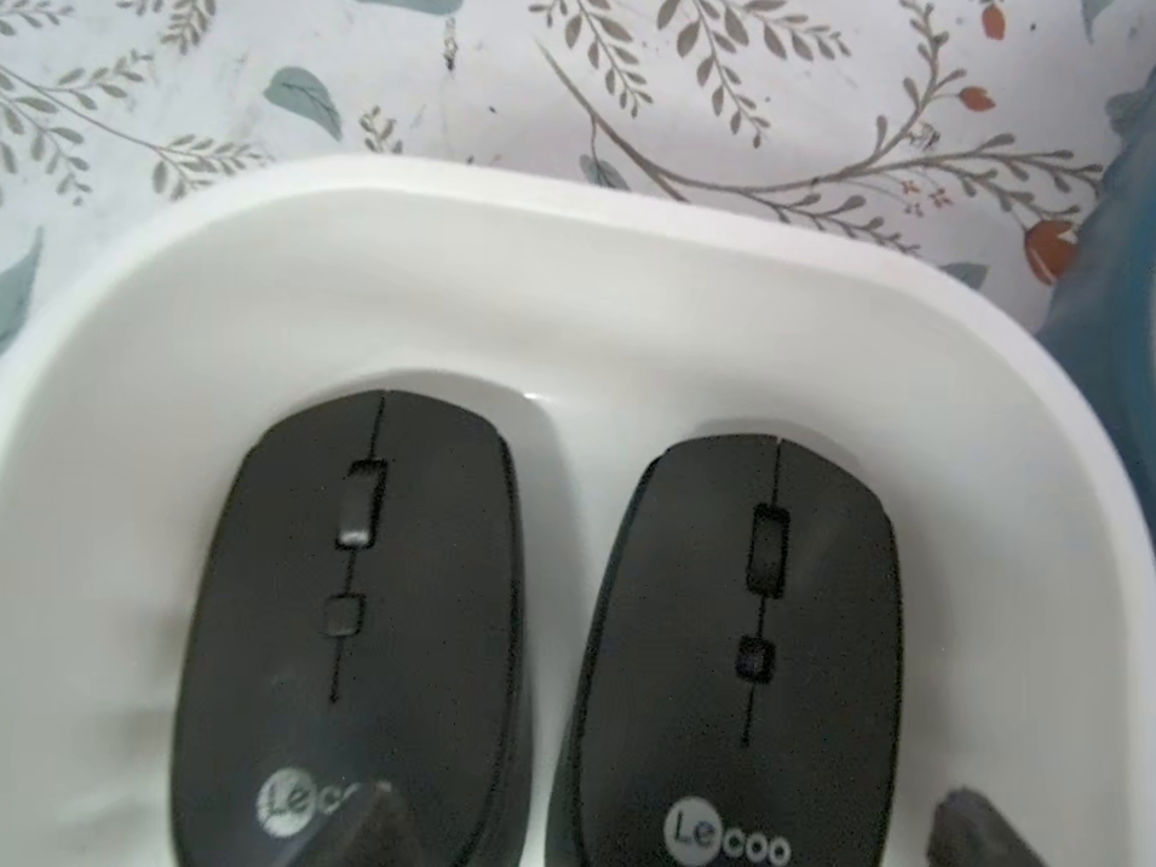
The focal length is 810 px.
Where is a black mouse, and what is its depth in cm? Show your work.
Location: (736, 715)
Endpoints: (576, 700), (893, 774)
Size in the image = sqrt((893 - 576)^2 + (774 - 700)^2) = 326 px
Physical size: about 5.8 cm
Distance = focal length * physical size / size in the image = 810 * 5.8 / 326 = 14.4 cm
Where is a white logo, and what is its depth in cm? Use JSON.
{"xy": [696, 836], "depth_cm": 13.7}
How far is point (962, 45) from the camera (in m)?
0.226
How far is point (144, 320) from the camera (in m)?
0.130
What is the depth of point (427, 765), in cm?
13.7
